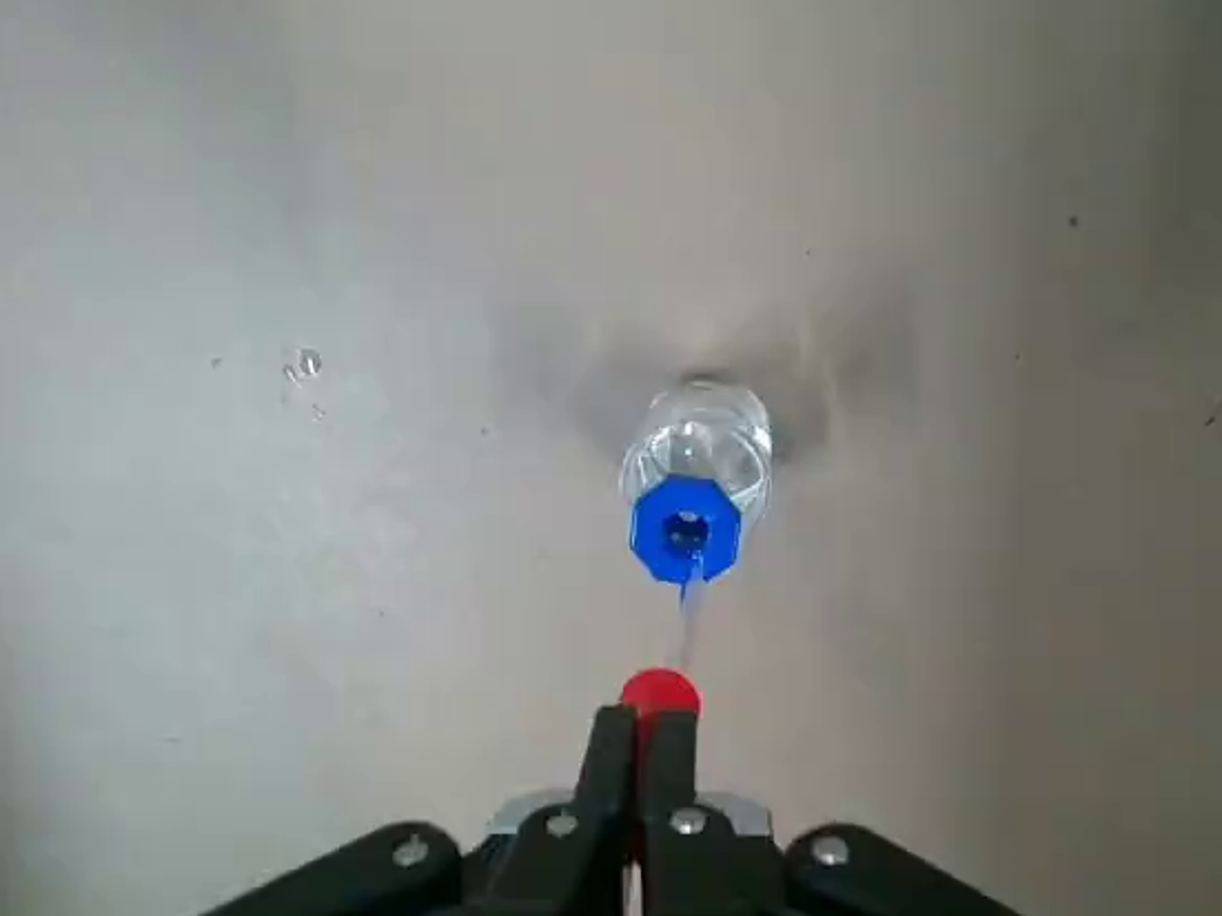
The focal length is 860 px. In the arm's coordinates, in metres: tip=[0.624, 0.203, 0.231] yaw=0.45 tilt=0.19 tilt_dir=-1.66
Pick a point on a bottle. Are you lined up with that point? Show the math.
Bottle: at (695, 486)
Where the gripper would land: (706, 520)
Gap right in the image: about -0.003 m
Gap up in the image: about 0.010 m
Image right, in the arm's axes = (cos(yaw), sin(yaw)) = (cos(0.45), sin(0.45)) = (0.900, 0.435)
Image up, in the arm's axes = (-sin(yaw), cos(yaw)) = (-0.435, 0.900)
Move = gap right * image right + gap up * image up = -0.003 * (0.900, 0.435) + 0.010 * (-0.435, 0.900) = (-0.007, 0.008) m
Goal = tip + move = (0.624, 0.203) + (-0.007, 0.008) = (0.617, 0.211) m
Length of the move = sqrt((-0.007)^2 + 0.008^2) = 0.011 m
Lined up (within 0.02 m)? 0.011 < 0.02, so yes
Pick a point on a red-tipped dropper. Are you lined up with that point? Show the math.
Red-tipped dropper: at (657, 693)
Where the gripper would land: (706, 520)
Gap right in the image: about 0.002 m
Gap up in the image: about 0.011 m (measured parallel to the ground, though from here the point appears below the landing spot)
Image right, in the arm's axes = (cos(yaw), sin(yaw)) = (cos(0.45), sin(0.45)) = (0.900, 0.435)
Image up, in the arm's axes = (-sin(yaw), cos(yaw)) = (-0.435, 0.900)
Move = gap right * image right + gap up * image up = 0.002 * (0.900, 0.435) + 0.011 * (-0.435, 0.900) = (-0.003, 0.011) m
Goal = tip + move = (0.624, 0.203) + (-0.003, 0.011) = (0.621, 0.214) m
Length of the move = sqrt((-0.003)^2 + 0.011^2) = 0.011 m
Lined up (within 0.02 m)? 0.011 < 0.02, so yes
